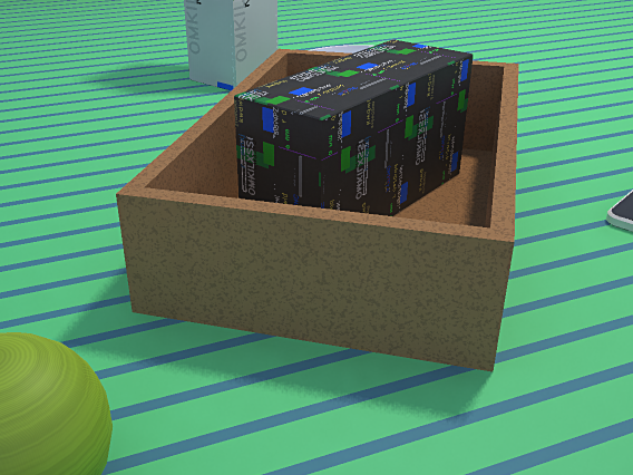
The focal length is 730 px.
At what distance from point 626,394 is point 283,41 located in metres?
0.705

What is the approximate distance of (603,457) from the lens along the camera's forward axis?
320 millimetres

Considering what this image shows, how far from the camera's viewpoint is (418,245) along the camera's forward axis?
0.346m

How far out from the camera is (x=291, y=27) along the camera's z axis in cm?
101.9

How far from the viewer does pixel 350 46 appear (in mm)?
756

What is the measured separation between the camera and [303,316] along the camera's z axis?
0.382m

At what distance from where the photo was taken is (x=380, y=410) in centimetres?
34.3

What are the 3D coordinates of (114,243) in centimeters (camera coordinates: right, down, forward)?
(-13.5, 0.4, 47.9)

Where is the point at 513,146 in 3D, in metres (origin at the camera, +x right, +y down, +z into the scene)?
(0.116, -0.054, 0.434)

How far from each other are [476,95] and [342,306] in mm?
294

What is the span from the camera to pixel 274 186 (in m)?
0.453

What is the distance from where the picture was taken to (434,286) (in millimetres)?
354

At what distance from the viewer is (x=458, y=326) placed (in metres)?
0.362

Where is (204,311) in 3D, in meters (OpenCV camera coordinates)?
(-0.062, 0.041, 0.397)
